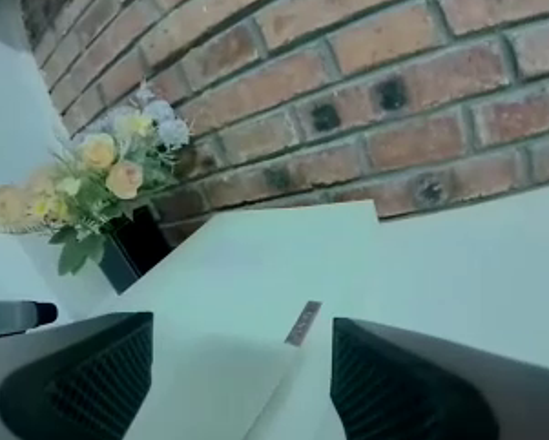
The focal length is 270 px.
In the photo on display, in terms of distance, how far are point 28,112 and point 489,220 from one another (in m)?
0.777

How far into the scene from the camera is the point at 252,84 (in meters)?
0.308

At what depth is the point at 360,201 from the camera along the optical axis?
11.63 inches

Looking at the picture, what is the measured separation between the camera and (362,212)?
0.921 feet

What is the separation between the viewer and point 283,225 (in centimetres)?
31.3

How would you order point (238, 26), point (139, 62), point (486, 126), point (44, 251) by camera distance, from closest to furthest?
point (486, 126) → point (238, 26) → point (139, 62) → point (44, 251)

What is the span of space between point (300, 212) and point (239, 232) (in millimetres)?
77

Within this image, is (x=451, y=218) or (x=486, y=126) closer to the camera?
(x=486, y=126)

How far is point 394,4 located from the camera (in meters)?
0.218

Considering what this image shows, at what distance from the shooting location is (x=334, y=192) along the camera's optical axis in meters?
0.347

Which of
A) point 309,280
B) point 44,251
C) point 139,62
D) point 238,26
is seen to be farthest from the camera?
point 44,251

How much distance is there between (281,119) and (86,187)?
23.3cm

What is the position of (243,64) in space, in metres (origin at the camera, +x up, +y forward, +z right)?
(0.186, 0.298, -0.034)

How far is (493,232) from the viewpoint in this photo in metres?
0.259

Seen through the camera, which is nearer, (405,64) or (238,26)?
(405,64)

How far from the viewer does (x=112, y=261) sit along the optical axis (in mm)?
373

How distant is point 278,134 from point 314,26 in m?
0.132

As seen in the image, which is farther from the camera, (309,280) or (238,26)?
(238,26)

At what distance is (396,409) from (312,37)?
0.313 metres

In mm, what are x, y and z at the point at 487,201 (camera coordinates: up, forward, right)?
(15, 287, 249)

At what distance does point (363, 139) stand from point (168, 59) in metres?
0.279

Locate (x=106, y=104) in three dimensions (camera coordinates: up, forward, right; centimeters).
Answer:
(19.6, 39.7, -29.0)

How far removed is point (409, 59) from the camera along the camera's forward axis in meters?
0.242
